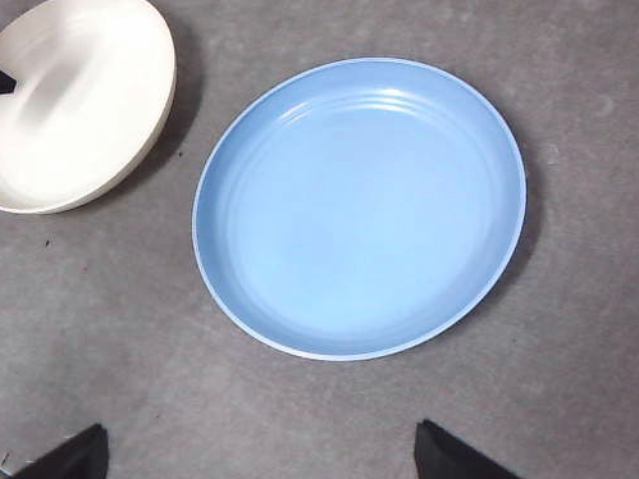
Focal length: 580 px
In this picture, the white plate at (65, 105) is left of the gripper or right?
left
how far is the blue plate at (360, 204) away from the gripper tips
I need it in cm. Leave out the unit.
27.4
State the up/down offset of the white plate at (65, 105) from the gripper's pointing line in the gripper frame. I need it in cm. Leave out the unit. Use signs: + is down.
-5.1
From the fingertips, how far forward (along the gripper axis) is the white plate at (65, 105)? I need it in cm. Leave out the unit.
39.6
